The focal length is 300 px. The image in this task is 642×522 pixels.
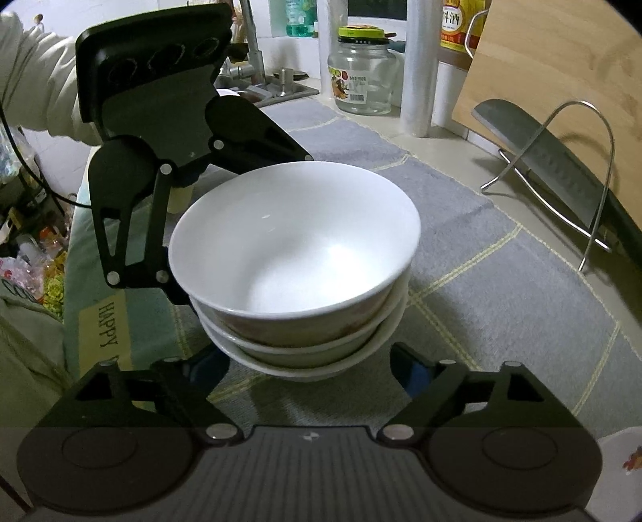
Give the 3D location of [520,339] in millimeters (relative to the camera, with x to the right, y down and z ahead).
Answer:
(149, 45, 172)

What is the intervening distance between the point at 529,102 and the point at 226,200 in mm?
303

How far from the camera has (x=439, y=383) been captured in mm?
81

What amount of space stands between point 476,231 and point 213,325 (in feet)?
0.777

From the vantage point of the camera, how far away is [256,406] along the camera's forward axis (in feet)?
0.522

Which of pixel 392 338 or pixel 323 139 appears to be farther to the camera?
pixel 323 139

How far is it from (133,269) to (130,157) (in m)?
0.065

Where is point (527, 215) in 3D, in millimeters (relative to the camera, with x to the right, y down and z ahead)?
(236, -67, 260)

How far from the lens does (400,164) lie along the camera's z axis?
31.6 centimetres

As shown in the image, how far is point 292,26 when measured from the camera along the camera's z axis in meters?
0.598

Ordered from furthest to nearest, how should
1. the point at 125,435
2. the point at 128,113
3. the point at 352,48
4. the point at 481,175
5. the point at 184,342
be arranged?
the point at 352,48 → the point at 481,175 → the point at 184,342 → the point at 128,113 → the point at 125,435

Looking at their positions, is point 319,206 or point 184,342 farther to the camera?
point 184,342

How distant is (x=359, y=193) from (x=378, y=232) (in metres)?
0.023

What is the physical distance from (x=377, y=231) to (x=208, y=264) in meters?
0.083

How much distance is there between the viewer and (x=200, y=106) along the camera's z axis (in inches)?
6.46

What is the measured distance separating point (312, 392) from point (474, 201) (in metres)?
0.244

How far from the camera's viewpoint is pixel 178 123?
0.512 ft

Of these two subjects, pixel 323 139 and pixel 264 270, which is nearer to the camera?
pixel 264 270

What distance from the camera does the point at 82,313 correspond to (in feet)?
0.681

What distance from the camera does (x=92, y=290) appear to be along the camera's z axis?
8.84 inches

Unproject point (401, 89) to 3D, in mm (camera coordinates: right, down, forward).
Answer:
(152, -312, 415)

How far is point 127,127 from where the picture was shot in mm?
137

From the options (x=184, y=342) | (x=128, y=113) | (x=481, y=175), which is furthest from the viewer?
(x=481, y=175)
